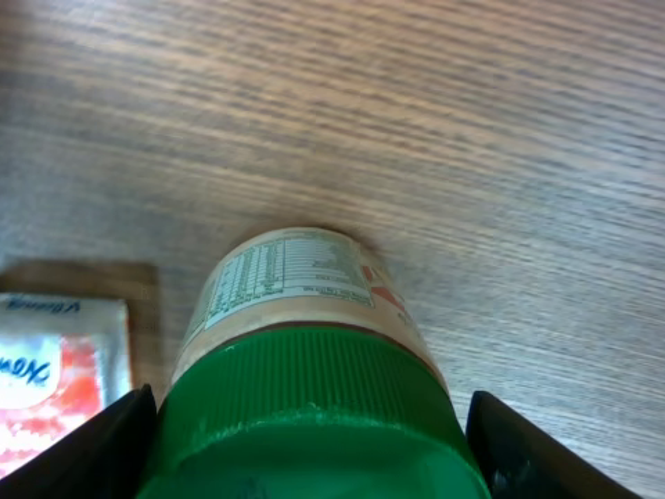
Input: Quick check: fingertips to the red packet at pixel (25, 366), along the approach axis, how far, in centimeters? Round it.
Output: 3
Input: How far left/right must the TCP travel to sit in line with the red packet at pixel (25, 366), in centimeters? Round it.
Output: left: 8
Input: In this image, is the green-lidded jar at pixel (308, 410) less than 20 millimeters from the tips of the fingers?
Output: No.
